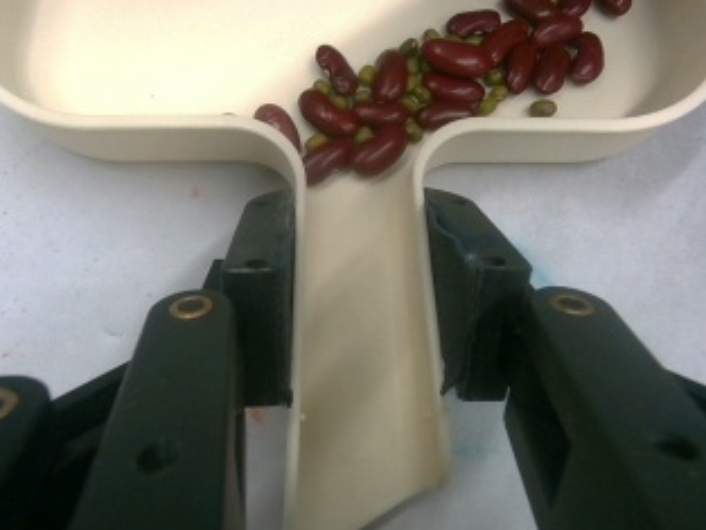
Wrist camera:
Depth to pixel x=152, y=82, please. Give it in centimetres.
11.5
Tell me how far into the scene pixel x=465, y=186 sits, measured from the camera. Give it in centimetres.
12.0
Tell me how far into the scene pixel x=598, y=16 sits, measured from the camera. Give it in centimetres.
12.7
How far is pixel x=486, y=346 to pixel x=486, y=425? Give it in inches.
1.6
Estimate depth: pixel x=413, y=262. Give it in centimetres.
9.8
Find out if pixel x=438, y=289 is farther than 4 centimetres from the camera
Yes
